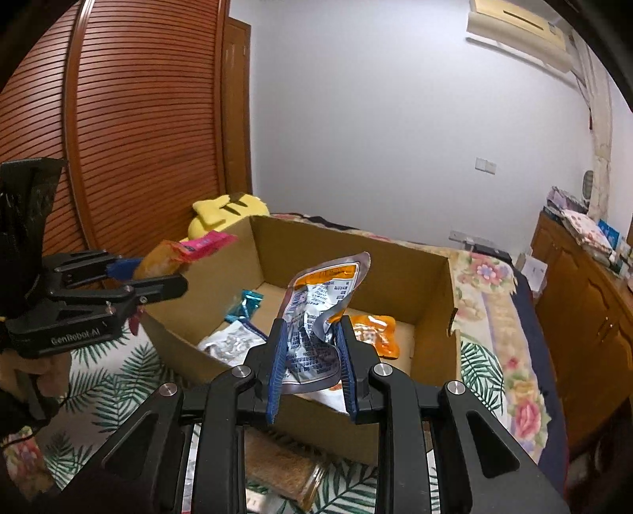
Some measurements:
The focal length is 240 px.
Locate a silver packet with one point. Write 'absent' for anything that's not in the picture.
317,312

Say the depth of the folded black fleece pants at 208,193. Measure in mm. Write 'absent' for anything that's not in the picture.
absent

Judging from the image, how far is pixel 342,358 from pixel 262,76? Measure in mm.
approximately 2267 millimeters

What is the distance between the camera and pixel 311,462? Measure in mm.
approximately 166 millimeters

